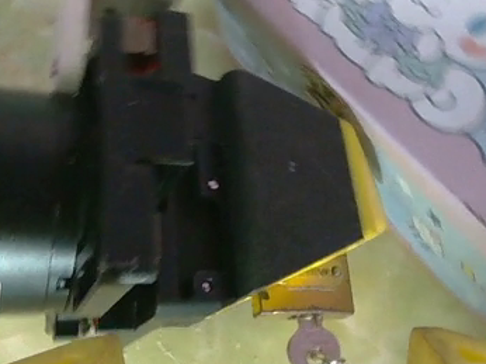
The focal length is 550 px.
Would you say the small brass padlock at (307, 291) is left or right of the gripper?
Hmm, right.

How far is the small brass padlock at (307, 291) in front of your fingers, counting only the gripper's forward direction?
2.2 inches ahead.

